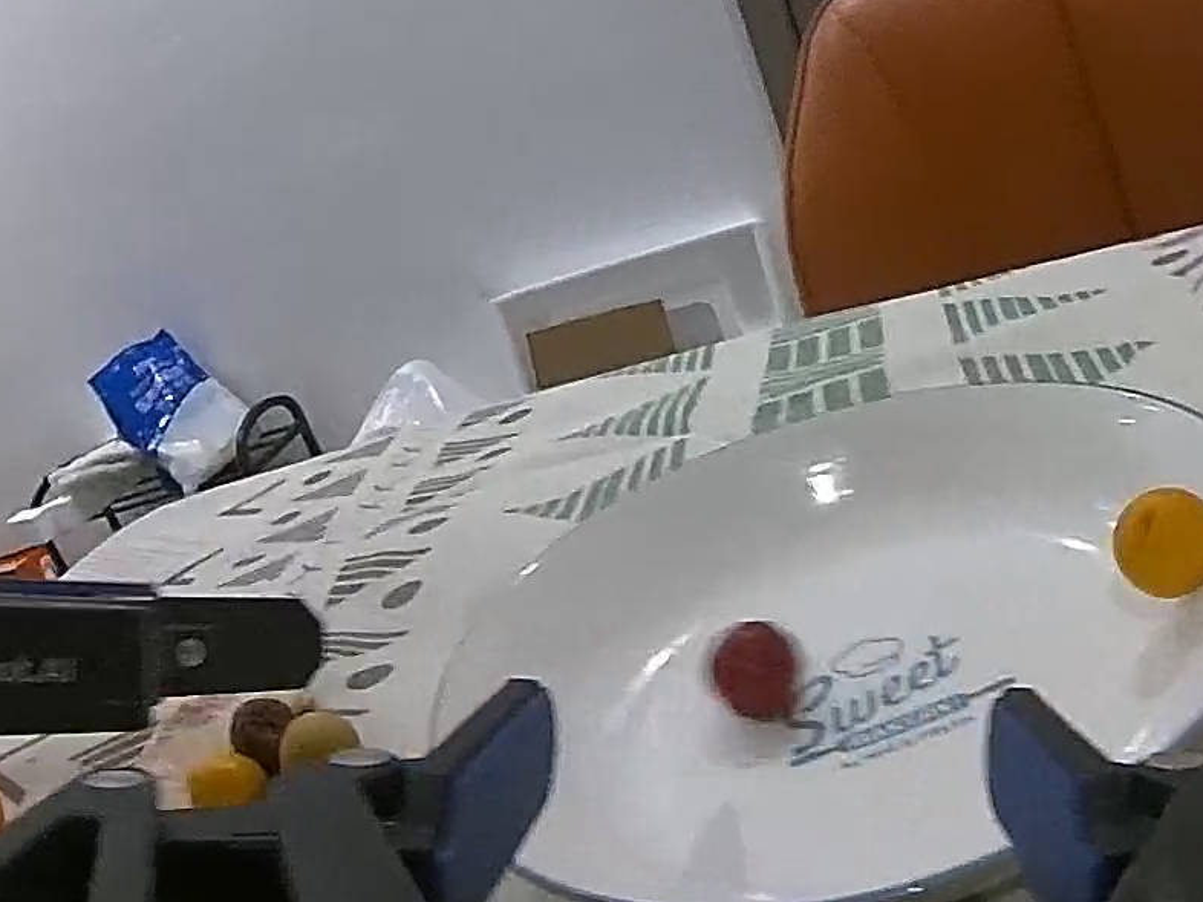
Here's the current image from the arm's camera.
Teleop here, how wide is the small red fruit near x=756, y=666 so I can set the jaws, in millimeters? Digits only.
25
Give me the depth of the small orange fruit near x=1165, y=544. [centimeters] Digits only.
24.6
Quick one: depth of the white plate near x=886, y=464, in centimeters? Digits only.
34.5
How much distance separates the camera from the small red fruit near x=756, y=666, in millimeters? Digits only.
281
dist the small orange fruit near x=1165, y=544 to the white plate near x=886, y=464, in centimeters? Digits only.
11.3
